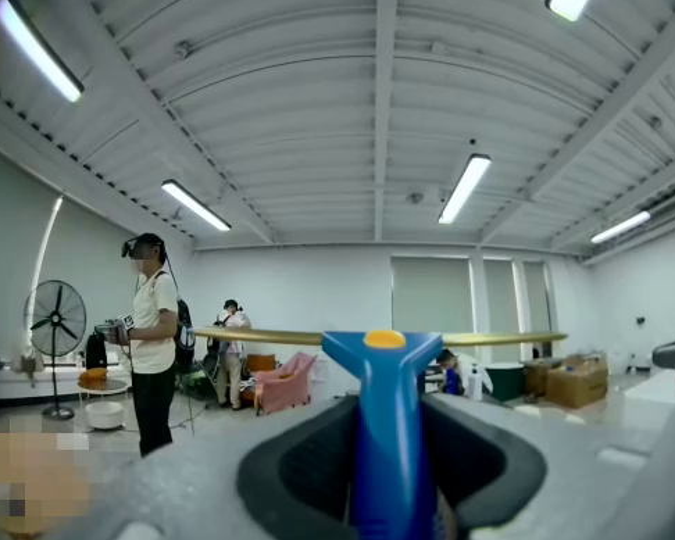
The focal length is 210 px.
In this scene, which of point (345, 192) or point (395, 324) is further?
point (395, 324)

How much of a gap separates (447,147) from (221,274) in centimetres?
411.5

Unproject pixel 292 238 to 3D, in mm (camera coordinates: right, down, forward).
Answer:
(-787, -557, 3705)

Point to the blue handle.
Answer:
(393, 476)

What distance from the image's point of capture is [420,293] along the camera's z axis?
11.092 ft

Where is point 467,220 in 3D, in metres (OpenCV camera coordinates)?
(1.990, -0.839, 2.870)

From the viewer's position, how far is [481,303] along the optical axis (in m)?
3.055

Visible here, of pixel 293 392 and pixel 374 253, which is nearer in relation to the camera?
pixel 293 392

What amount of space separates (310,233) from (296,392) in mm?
2491

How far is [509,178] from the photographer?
6.096ft

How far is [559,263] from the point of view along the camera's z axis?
2.929 metres

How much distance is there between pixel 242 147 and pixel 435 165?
6.421 feet

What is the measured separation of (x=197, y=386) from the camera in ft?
8.843

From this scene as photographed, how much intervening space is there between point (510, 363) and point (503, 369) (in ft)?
2.610

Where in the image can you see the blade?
(386, 340)

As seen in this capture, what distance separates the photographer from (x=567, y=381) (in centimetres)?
138.5

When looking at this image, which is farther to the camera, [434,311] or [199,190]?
[434,311]

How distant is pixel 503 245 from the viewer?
306.2 cm

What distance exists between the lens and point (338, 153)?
199.7cm
